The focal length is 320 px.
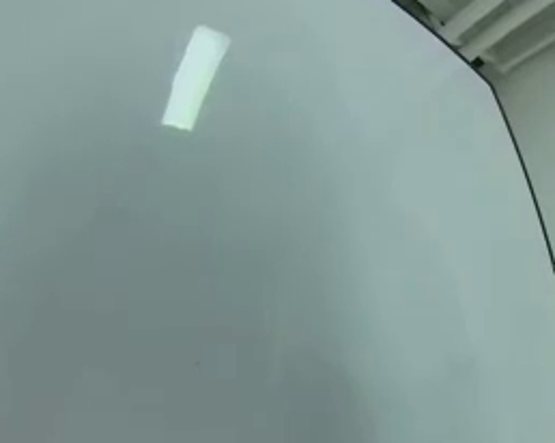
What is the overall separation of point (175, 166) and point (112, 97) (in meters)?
0.063

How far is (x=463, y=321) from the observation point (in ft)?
0.904

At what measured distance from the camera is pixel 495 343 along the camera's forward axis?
0.290 metres

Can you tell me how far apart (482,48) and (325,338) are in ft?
5.944

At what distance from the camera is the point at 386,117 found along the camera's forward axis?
351 millimetres

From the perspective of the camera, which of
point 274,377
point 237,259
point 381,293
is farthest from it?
point 381,293

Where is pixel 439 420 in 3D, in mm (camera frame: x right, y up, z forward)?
(130, -163, 210)

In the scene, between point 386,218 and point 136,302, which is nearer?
point 136,302

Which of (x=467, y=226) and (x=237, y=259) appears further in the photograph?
(x=467, y=226)

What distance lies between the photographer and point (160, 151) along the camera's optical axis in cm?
20.8

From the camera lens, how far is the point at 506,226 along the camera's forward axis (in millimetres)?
418

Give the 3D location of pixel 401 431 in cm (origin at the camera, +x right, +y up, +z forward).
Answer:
(8.5, -15.2, 19.1)

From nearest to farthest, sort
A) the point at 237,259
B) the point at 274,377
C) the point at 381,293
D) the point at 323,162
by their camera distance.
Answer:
the point at 274,377 → the point at 237,259 → the point at 381,293 → the point at 323,162

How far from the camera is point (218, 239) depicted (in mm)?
200

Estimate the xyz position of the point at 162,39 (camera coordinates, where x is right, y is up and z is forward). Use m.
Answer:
(-0.090, 0.139, 0.247)

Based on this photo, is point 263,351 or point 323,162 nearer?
point 263,351

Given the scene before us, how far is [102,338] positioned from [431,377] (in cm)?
23.8

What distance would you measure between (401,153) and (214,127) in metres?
0.200

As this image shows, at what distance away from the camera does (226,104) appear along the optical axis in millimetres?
249

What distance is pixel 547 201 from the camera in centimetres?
113.8

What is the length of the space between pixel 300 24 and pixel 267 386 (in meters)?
0.354

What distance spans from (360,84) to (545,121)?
1.482 metres

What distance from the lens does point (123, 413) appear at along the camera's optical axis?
0.136 metres
